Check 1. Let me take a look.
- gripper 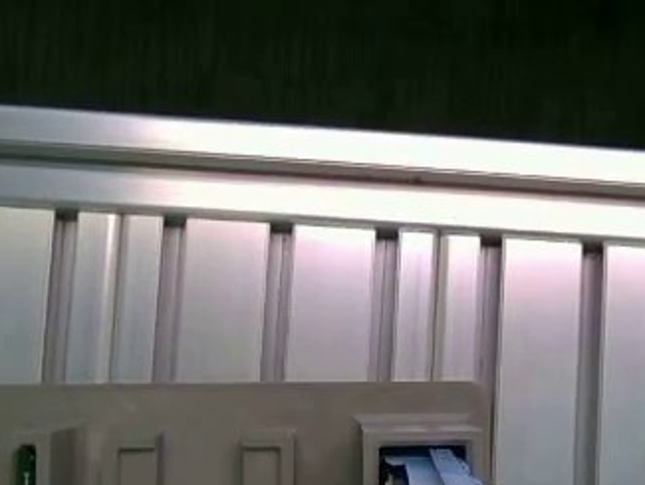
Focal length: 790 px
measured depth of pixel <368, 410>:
0.280 meters.
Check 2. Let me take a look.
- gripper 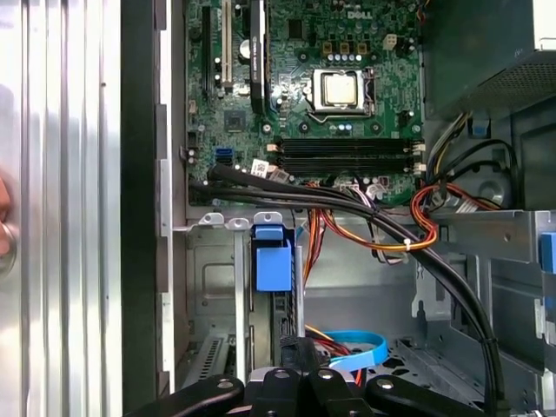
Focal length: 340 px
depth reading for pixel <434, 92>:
0.353 meters.
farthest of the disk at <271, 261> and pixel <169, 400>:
The disk at <271, 261>.
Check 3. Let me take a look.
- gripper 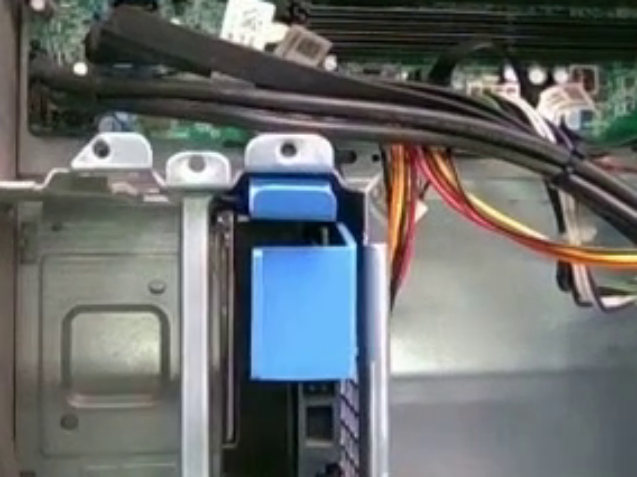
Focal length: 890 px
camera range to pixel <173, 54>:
0.247 meters.
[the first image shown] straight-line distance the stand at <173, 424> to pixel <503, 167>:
0.153 meters.
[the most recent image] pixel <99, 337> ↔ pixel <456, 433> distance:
0.137 meters.
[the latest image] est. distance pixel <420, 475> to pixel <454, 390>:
0.034 meters.
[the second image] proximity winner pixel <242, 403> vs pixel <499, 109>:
Pixel <242, 403>.
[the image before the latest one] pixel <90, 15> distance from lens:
0.365 meters.
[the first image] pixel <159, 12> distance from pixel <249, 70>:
0.147 meters.
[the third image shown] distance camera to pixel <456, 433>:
0.340 meters.
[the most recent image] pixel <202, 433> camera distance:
0.176 meters.
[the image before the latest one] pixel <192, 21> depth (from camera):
0.350 meters.
